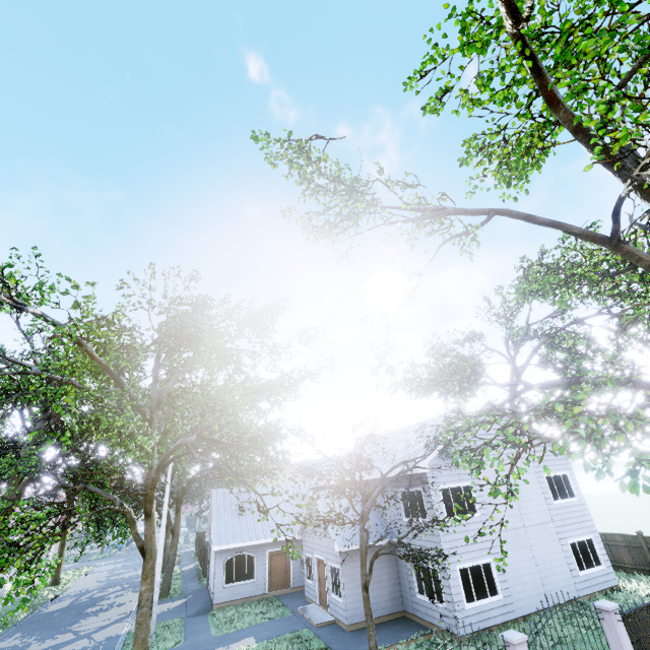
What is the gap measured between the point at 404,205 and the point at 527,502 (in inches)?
677

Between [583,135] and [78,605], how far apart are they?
37998 mm

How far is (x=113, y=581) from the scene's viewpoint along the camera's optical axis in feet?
102

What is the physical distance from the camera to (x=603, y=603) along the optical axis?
8570 mm

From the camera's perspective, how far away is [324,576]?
17266 mm

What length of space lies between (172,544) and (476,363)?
33.4 meters

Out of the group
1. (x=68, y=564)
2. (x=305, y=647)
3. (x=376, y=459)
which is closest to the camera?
(x=305, y=647)

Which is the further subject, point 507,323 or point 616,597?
point 507,323

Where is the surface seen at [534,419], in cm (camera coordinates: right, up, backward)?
(371, -168, -575)

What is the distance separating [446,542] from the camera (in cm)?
1381

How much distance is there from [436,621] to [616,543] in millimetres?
12996

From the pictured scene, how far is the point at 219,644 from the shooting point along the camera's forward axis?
580 inches

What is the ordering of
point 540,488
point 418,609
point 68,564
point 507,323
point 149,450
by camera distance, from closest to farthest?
1. point 149,450
2. point 418,609
3. point 540,488
4. point 507,323
5. point 68,564

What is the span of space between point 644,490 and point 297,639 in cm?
1590

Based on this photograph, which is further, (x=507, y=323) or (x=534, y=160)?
(x=507, y=323)

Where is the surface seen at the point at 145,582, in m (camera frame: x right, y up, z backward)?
(-6.23, -8.95, -11.30)

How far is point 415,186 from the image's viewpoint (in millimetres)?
6668

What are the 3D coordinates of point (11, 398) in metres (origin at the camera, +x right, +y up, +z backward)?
(-10.09, -2.37, -10.47)

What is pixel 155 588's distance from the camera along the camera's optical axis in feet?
56.2

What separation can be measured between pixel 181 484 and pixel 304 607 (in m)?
14.6

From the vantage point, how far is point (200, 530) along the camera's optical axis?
6769 cm

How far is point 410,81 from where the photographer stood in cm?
852

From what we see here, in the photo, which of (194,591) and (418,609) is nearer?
(418,609)
